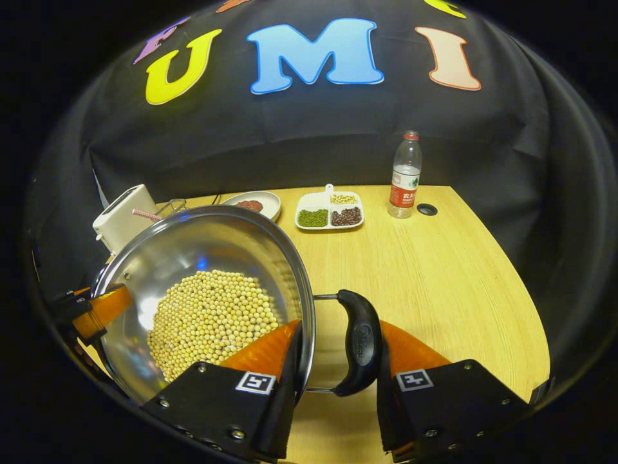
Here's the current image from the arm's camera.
- Depth of the wooden table at (x=432, y=258) from the viewer?
- 33.1cm
- When you look at this picture and think about how far things are from the camera, which would you say is nearer, the point at (x=411, y=239) or the point at (x=434, y=170)?
- The point at (x=411, y=239)
- Along the viewing direction, how far away is the point at (x=344, y=241)?
- 41.1cm
- Quick one: depth of the point at (x=212, y=111)?
- 46.6cm
- How far from the camera would you say the point at (x=488, y=147) is?
- 40.8cm
